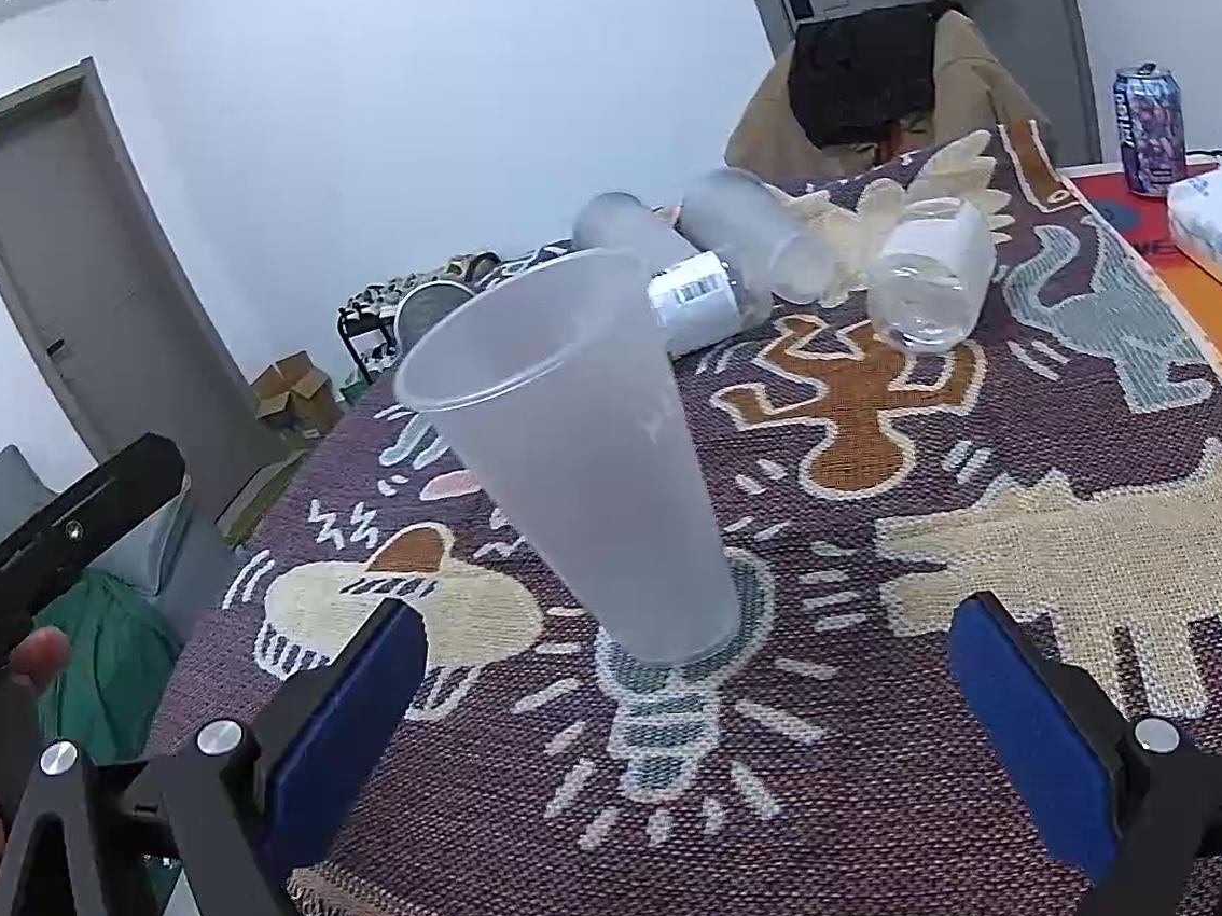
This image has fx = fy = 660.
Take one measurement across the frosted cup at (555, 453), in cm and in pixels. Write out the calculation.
True span ≈ 13.6 cm
Endpoints: (506, 282), (606, 630)
Span in pixels = √((606 - 506)² + (630 - 282)²) = 362 px
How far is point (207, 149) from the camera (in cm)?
198.4
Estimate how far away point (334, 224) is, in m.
2.130
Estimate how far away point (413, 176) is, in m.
1.989
